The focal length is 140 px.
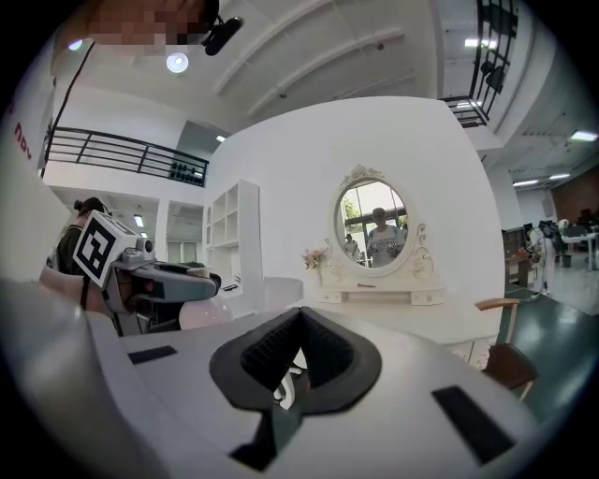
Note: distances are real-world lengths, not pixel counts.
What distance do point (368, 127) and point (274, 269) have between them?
57.03 inches

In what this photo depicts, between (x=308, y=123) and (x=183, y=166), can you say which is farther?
(x=183, y=166)

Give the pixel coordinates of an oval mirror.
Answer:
(372,224)

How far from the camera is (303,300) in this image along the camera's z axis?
3.389 ft

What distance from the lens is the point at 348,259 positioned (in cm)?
88.9

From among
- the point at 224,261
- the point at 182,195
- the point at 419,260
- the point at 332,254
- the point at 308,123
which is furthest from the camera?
the point at 182,195

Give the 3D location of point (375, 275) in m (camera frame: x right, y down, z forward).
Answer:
(0.449, 0.229, 0.781)

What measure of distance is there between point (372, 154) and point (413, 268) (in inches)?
30.01

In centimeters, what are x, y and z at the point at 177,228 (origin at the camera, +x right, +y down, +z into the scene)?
(-415.6, -29.6, 385.0)

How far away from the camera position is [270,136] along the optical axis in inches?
59.82

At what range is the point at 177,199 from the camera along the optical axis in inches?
98.04

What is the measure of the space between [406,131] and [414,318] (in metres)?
1.110

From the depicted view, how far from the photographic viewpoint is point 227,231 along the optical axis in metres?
1.454

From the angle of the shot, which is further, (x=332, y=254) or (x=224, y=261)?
(x=224, y=261)

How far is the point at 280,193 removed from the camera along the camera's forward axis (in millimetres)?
1327

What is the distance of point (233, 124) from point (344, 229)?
495.2 centimetres

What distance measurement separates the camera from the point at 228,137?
95.39 inches

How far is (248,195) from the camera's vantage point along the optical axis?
144.2 cm
